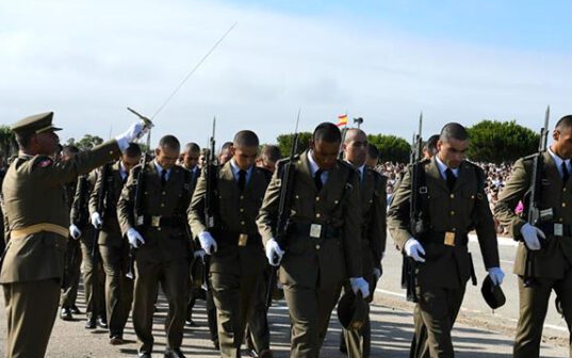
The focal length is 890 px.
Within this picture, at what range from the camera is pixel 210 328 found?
9.60 metres

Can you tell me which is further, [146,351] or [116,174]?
[116,174]

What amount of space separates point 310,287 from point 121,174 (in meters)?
4.65

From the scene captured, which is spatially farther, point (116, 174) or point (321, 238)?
point (116, 174)

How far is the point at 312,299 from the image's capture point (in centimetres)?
631

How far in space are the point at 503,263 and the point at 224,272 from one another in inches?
530

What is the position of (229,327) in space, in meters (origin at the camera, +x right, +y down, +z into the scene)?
(-0.46, 1.21, 7.27)

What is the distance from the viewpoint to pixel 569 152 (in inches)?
272

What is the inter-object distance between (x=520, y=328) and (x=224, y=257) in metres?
2.50

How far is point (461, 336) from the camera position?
1044 cm

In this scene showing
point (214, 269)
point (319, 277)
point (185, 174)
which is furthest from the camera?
point (185, 174)

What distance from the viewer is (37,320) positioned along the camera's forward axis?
20.6ft

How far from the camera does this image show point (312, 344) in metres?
6.15

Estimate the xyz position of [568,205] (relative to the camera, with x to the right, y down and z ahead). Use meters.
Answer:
(2.19, 0.20, 6.84)

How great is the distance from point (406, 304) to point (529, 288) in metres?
6.97

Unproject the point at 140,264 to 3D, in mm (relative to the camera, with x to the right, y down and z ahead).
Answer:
(-1433, 844, 8847)

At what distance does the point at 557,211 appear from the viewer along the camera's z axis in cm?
683

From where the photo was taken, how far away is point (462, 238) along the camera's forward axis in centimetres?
671

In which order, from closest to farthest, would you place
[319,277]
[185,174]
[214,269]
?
[319,277], [214,269], [185,174]

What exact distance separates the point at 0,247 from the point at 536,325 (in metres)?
11.9

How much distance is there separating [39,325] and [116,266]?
3.52m

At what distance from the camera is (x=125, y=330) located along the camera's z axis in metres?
10.6

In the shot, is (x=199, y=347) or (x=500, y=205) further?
(x=199, y=347)
